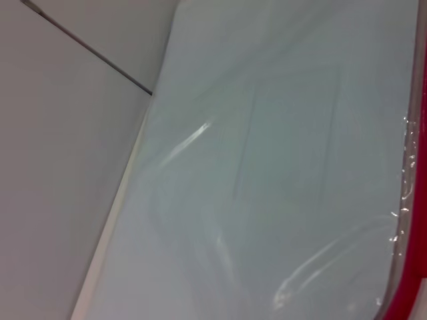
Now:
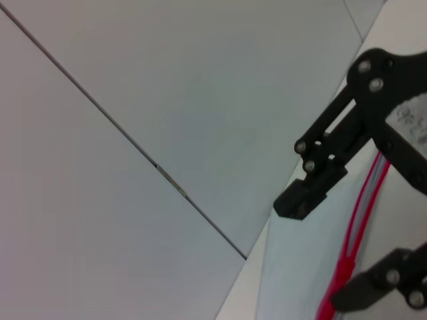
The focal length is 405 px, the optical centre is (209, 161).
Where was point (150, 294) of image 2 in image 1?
[24, 148]
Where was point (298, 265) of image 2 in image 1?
[210, 82]
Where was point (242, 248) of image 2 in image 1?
[144, 81]
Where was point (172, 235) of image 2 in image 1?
[35, 70]
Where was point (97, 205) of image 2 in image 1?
out of view
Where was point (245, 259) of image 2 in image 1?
[151, 94]
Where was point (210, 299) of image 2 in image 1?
[114, 145]
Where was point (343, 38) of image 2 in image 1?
out of view
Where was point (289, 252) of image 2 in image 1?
[198, 71]
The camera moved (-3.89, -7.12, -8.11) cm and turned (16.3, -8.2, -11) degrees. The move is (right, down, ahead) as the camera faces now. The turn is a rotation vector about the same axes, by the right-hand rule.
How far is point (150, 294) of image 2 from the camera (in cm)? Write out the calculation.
Same point in image 1: (24, 148)
Lens distortion: small
With the camera's turn undone = (24, 148) rotated by (-16.3, 8.2, 11) degrees = (82, 233)
Parallax in x = 82 - 150 = -68 px
Pixels from centre = 82 - 209 = -127 px
Depth = (focal length · move right - pixels from centre · move ahead) / parallax = (405 · (-3.89) - (-127) · (-8.11)) / (-68) = (-1575.45 - 1029.97) / (-68) = -2605.42 / (-68) = 38.3 cm
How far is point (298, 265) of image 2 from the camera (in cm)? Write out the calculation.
Same point in image 1: (210, 82)
Lens distortion: small
With the camera's turn undone = (210, 82) rotated by (-16.3, 8.2, 11) degrees = (272, 205)
Parallax in y = 205 - 265 = -60 px
Pixels from centre = 205 - 161 = 44 px
Depth = (focal length · move down - pixels from centre · move ahead) / parallax = (405 · (-7.12) - 44 · (-8.11)) / (-60) = (-2883.6 - (-356.84)) / (-60) = -2526.76 / (-60) = 42.1 cm
